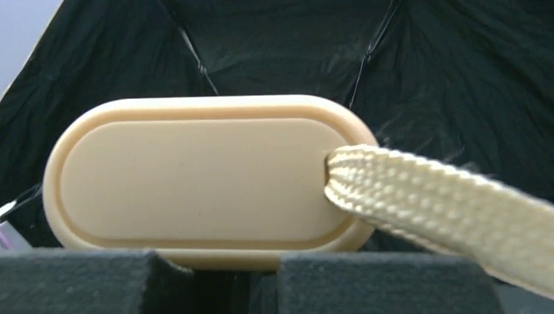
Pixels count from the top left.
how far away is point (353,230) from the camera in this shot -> 6.6 cm
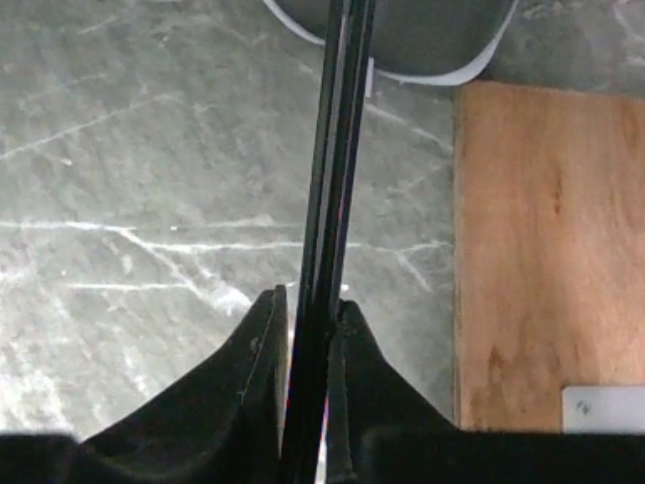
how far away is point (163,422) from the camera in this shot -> 8.4 cm
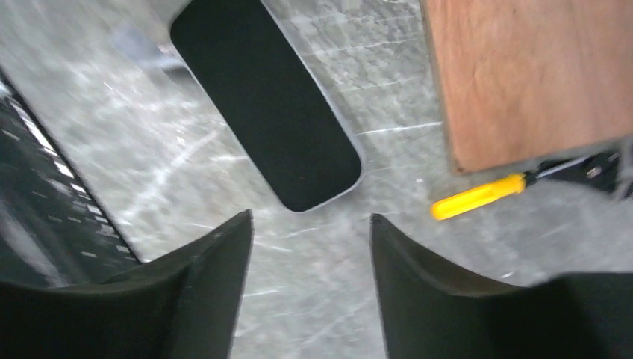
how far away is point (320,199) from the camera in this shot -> 24.5 cm
